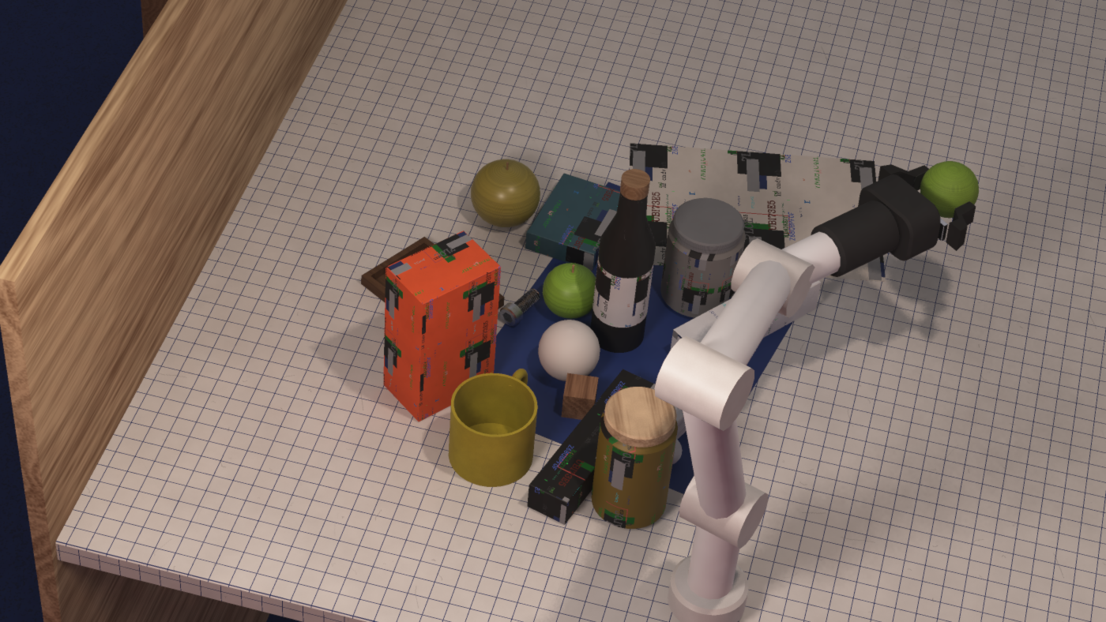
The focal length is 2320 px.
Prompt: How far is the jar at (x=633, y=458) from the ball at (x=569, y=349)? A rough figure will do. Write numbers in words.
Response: Twenty-two centimetres

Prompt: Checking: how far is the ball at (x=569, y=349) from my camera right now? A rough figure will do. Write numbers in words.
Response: Two hundred forty-eight centimetres

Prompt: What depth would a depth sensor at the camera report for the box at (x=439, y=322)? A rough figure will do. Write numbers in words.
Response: Two hundred thirty-eight centimetres

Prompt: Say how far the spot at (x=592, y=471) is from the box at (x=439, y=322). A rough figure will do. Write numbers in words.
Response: Twenty-two centimetres

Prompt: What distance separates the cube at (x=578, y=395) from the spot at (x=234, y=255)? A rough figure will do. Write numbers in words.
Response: Forty-five centimetres

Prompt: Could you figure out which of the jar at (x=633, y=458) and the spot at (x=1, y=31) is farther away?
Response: The spot at (x=1, y=31)

